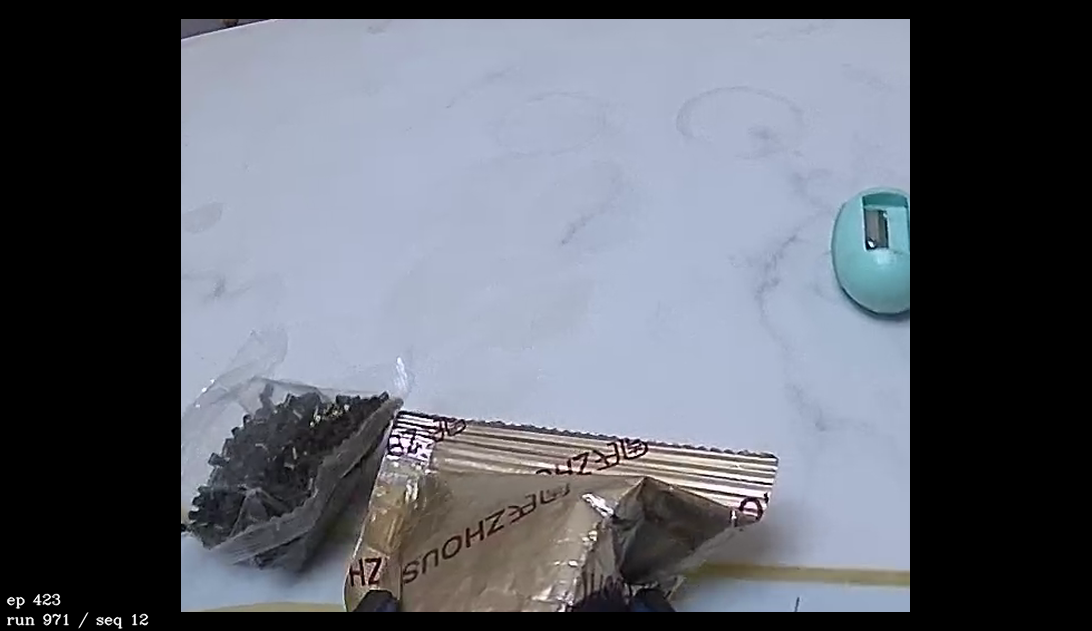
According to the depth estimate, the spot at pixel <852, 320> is 0.218 metres from the camera.
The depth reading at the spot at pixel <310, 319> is 0.261 metres.
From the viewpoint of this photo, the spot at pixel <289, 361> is 0.249 metres away.
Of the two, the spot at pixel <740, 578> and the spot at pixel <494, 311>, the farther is the spot at pixel <494, 311>.
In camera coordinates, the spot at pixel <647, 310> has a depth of 0.235 metres.
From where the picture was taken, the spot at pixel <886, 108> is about 0.279 metres away.
